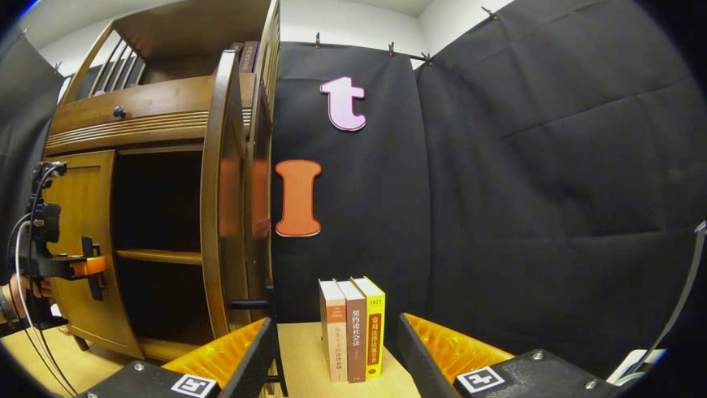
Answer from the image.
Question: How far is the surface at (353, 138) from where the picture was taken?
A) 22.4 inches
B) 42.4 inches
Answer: B)

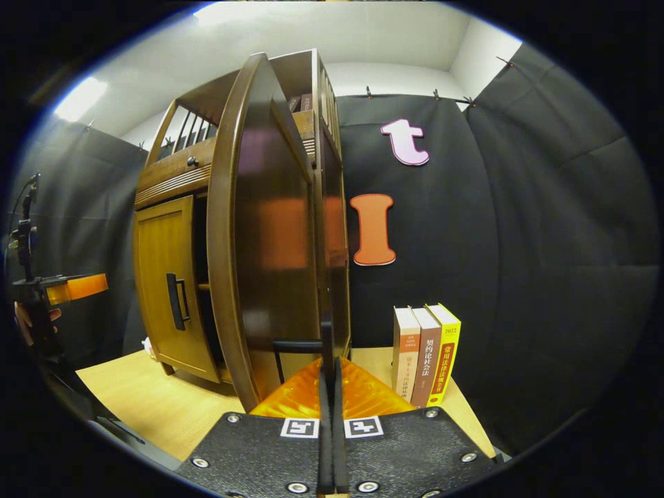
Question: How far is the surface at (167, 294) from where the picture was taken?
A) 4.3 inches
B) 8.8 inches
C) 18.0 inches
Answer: C)

